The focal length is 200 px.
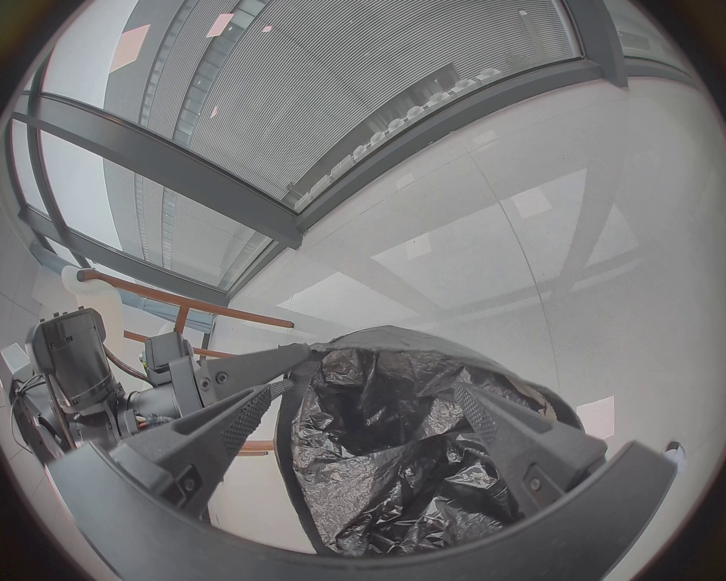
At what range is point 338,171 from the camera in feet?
2.307

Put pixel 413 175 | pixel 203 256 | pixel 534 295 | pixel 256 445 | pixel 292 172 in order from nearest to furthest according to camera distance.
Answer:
pixel 534 295, pixel 256 445, pixel 413 175, pixel 292 172, pixel 203 256

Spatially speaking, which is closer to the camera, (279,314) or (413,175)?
(413,175)

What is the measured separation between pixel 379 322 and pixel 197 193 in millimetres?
825

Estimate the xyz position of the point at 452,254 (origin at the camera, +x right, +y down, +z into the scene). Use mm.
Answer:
(186, -76, 377)

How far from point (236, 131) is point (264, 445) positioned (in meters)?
0.991

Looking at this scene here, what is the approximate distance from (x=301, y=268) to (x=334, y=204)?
303mm

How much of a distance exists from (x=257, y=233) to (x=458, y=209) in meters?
1.011

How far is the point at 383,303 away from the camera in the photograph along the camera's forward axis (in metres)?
0.462

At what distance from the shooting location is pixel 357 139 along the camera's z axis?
59.2 centimetres

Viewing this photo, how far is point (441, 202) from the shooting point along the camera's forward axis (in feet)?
1.417

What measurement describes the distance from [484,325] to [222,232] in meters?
1.267

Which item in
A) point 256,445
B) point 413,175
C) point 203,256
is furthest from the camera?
point 203,256

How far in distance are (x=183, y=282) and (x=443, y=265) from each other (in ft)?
6.705

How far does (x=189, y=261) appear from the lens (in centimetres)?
118.1

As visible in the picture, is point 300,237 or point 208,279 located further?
point 208,279

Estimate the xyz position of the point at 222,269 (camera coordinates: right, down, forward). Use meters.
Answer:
(-1.075, -0.165, 1.309)

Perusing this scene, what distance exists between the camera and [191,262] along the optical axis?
3.924 ft

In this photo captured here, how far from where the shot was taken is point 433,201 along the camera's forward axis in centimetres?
45.1

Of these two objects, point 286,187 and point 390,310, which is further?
point 286,187

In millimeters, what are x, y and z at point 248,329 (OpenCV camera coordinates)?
(-684, 231, 1078)

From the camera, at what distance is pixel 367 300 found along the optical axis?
1.641 feet

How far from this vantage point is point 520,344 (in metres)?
0.246
